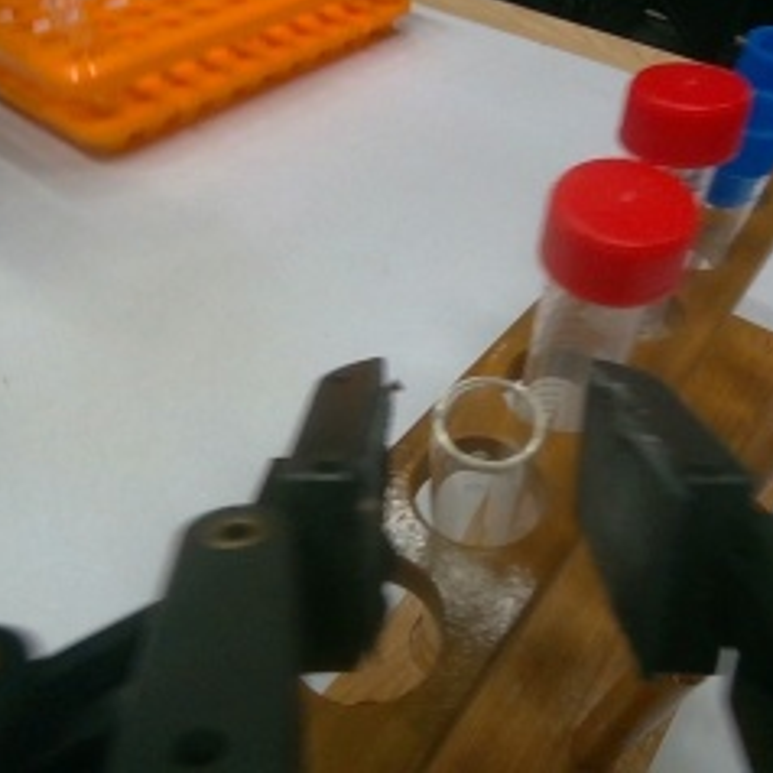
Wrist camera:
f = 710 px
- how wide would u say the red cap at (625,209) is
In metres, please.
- Maybe 0.018m.
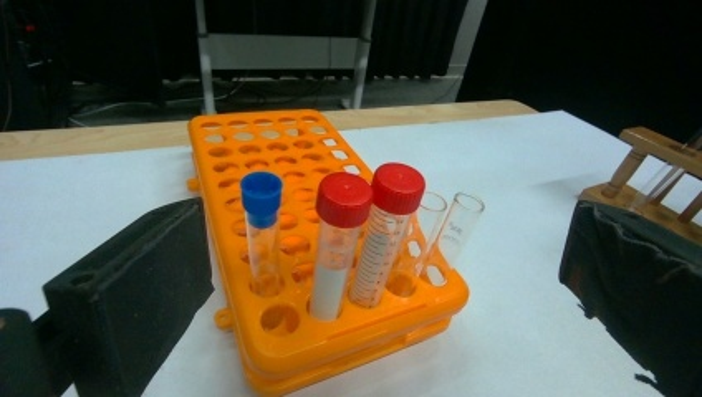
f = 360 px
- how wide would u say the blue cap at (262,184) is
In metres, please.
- Maybe 0.014m.
